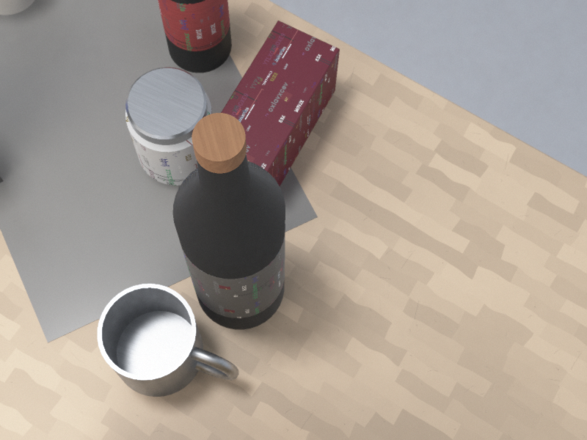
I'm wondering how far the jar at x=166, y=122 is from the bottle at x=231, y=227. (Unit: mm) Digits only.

189

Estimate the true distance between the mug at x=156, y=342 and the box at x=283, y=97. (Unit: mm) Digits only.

231

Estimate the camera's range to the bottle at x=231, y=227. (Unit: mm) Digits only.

598

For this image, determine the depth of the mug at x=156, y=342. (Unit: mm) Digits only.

790

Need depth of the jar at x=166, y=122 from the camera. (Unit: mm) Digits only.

756

